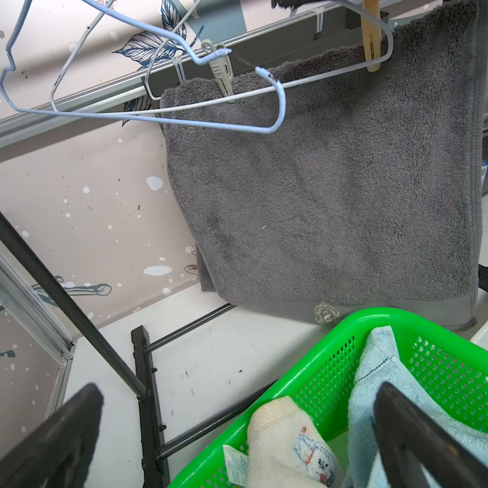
Question: Would the whitish plastic clothespin near [224, 72] remain out ahead of the end effector after it moves 600 mm forward?
Answer: no

Question: how much further forward from the fingertips to the wooden clothespin near [370, 41]
Report lengths in mm. No need to be exact.
Answer: The wooden clothespin near [370, 41]: 248 mm.

Question: Is the whitish plastic clothespin near [224, 72] sitting left or right of the fingertips?
Answer: Left, that's it.

Question: Relative to my fingertips, how far to the side is the wooden clothespin near [370, 41]? Report lengths in mm. No need to be exact.
Answer: It comes to 128 mm right.

